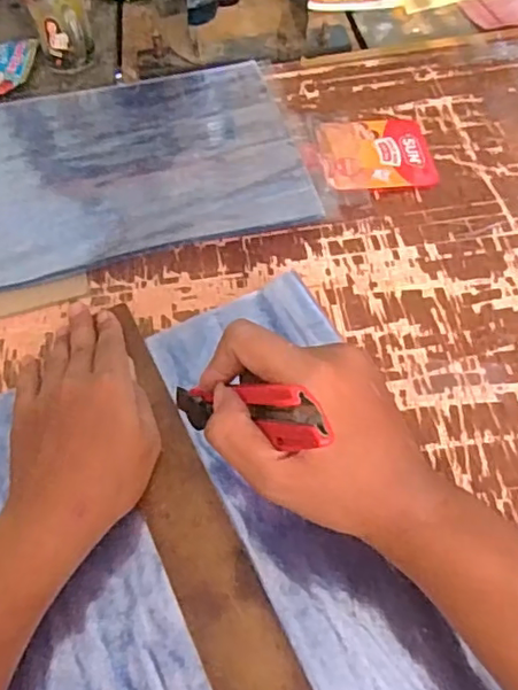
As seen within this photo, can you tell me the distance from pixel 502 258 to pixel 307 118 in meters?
0.245

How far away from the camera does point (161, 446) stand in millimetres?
414

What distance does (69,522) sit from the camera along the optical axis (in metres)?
0.355

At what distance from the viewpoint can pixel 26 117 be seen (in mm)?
675

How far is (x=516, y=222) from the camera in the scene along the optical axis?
1.801 ft

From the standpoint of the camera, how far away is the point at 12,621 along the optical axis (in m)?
0.330

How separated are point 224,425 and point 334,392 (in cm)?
5.8

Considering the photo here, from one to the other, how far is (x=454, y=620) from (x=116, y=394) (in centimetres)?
22.6

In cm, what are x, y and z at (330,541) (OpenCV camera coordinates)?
(4.2, 11.7, 38.4)

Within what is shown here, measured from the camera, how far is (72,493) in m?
0.360

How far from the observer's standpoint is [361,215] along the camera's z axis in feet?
1.846

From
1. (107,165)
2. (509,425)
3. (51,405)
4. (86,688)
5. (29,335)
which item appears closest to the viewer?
(86,688)

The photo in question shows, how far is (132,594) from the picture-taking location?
371 millimetres

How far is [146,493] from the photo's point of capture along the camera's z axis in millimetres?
403

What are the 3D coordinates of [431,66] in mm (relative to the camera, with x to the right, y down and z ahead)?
(180, -292, 694)

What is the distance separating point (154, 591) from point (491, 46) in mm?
645

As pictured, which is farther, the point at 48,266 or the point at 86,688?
the point at 48,266

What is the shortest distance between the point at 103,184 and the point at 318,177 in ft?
0.633

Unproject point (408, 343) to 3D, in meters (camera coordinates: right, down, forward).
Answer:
(0.109, -0.001, 0.480)

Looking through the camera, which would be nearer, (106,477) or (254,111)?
(106,477)

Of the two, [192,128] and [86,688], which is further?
[192,128]

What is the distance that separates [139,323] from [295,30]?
0.435m

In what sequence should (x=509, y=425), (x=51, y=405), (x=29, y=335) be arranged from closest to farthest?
(x=51, y=405) < (x=509, y=425) < (x=29, y=335)
